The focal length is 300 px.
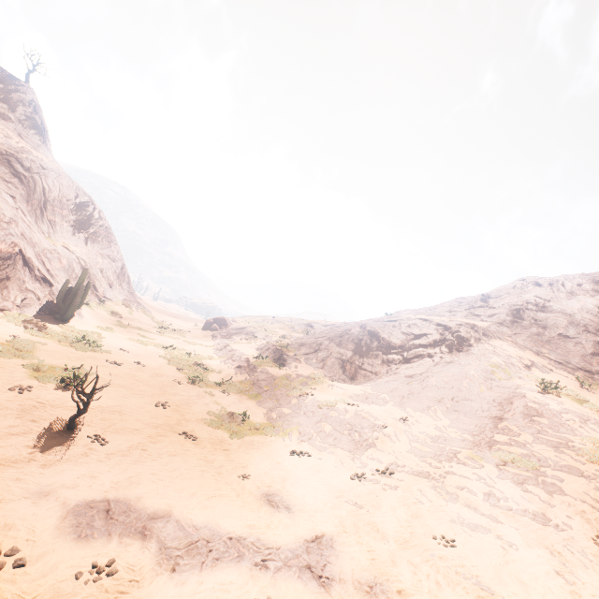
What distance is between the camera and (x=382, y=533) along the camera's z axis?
22.7 feet

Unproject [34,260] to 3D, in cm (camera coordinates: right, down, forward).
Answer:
(-1845, -270, 2083)

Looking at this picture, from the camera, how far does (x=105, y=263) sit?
35781mm

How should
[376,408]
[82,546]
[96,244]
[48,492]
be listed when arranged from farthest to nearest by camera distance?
[96,244] > [376,408] > [48,492] > [82,546]

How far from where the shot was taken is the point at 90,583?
4.71 m

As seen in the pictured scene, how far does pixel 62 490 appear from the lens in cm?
652

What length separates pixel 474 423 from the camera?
44.5 feet

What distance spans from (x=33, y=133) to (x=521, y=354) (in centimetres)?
5299

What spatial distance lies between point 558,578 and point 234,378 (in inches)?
716

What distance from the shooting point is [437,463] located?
10.6 meters

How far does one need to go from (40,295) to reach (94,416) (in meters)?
15.9

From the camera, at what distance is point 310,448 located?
12297 millimetres

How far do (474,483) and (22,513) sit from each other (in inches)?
443

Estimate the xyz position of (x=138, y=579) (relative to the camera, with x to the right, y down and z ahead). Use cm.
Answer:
(-265, 460, 491)

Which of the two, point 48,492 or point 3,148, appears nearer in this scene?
point 48,492

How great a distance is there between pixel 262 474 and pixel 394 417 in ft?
24.8

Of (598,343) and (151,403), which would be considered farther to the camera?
(598,343)

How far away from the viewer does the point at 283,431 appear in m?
13.8

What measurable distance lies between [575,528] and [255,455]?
911cm

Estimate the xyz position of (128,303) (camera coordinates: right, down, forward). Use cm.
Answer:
(-2094, 52, 3672)

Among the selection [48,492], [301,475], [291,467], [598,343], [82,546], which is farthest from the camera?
[598,343]

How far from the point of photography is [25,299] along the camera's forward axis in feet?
63.3
